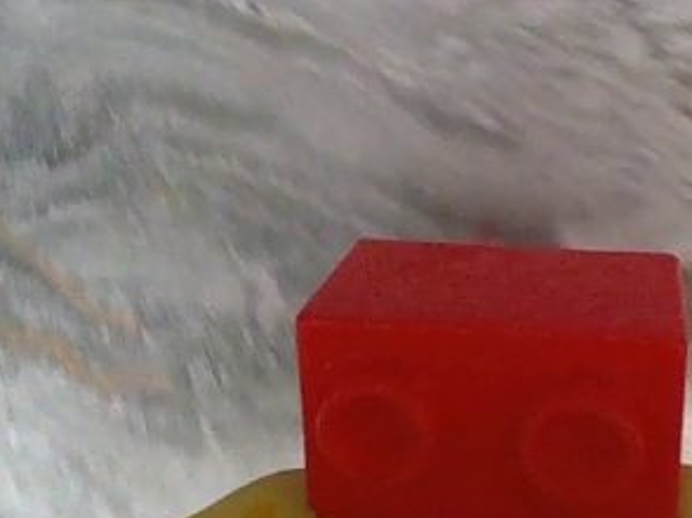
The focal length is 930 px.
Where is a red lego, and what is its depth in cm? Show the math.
Pixel: (495, 387)
Edges: (309, 495), (676, 495)
Apparent span = 676 - 309 = 367 px
Real span ≈ 3.0 cm
Distance from the camera = focal length × real span / apparent span = 930 × 3.0 / 367 = 7.6 cm
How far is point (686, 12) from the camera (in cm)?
9.8
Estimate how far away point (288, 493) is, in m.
0.084
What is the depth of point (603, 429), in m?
0.072
